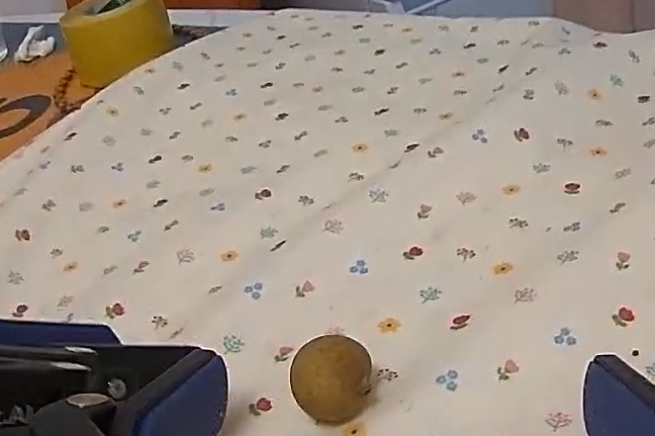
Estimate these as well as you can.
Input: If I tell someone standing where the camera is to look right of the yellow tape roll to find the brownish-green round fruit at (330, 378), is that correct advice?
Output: Yes
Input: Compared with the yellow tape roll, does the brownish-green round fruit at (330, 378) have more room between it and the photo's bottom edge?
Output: No
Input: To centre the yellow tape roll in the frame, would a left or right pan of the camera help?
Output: Left
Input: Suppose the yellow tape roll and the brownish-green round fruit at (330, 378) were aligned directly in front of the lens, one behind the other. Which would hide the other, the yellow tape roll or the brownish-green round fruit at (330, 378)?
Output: The brownish-green round fruit
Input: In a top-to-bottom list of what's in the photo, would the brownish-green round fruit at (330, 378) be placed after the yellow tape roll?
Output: Yes
